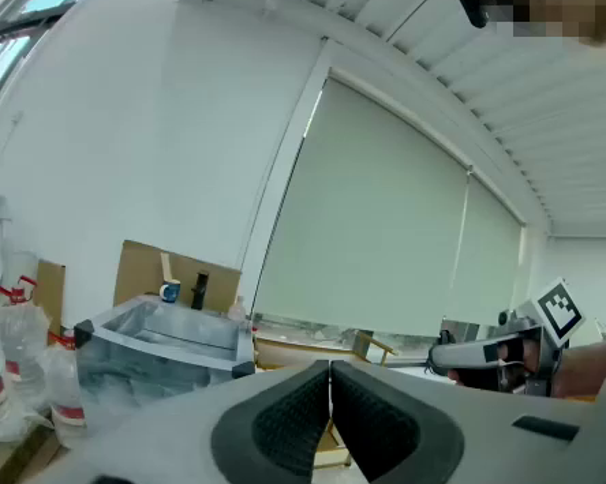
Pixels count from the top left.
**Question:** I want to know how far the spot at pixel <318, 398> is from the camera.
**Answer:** Roughly 79 mm.

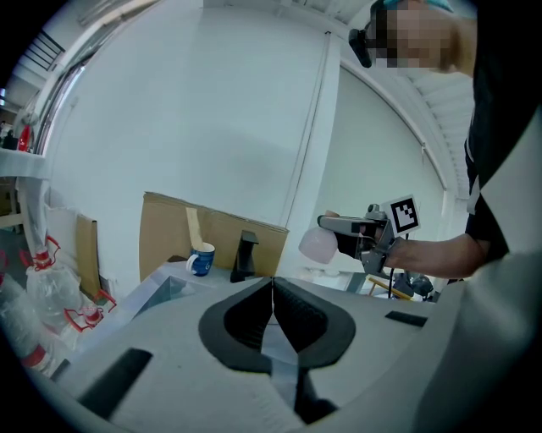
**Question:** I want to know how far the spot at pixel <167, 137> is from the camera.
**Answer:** Roughly 401 mm.

